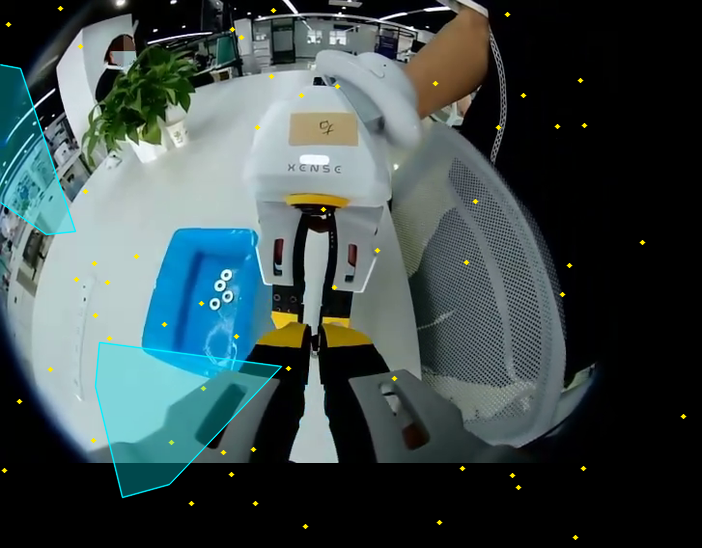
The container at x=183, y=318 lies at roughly 0.207 m from the camera.
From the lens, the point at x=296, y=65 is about 3.810 m away.
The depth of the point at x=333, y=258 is 0.139 m.
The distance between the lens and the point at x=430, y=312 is 0.230 m.
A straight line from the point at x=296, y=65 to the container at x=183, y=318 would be 5.615 m long.
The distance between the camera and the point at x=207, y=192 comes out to 0.347 m.
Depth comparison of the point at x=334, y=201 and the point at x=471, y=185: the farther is the point at x=471, y=185.
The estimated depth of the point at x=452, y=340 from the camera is 0.179 m.
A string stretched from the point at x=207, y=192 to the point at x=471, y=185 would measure 0.439 m.
